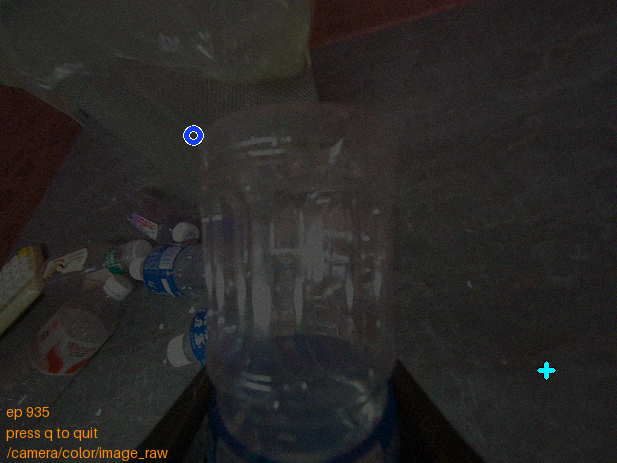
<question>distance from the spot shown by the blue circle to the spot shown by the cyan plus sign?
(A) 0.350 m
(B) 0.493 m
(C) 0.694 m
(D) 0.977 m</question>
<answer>A</answer>
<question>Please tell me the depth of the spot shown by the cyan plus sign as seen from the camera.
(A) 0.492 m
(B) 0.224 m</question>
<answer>B</answer>
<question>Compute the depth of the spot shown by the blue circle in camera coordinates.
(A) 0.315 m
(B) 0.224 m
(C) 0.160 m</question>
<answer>B</answer>
